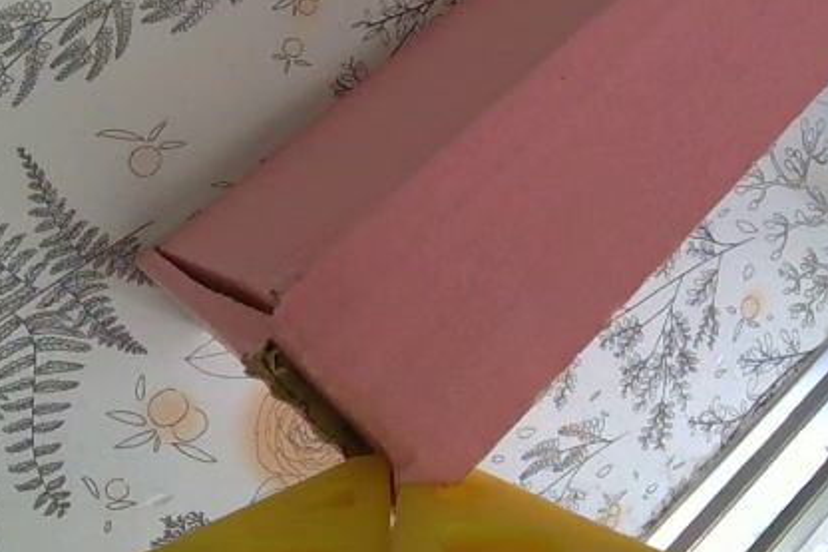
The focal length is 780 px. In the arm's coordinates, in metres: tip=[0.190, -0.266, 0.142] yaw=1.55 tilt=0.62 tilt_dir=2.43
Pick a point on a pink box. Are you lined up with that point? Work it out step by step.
Pink box: at (430, 252)
Spot straight below the gripper: (195, 341)
Offset right in the image ≈ 0.003 m
Offset up in the image ≈ 0.029 m
Image right, in the arm's axes = (cos(yaw), sin(yaw)) = (cos(1.55), sin(1.55)) = (0.021, 1.000)
Image up, in the arm's axes = (-sin(yaw), cos(yaw)) = (-1.000, 0.021)
Move = offset right × image right + offset up × image up = 0.003 × (0.021, 1.000) + 0.029 × (-1.000, 0.021) = (-0.029, 0.004) m
New position = tip + move = (0.190, -0.266) + (-0.029, 0.004) = (0.161, -0.262) m
Distance to move = √((-0.029)² + 0.004²) = 0.029 m
Lined up (within 0.02 m)? 0.029 ≥ 0.02, so no
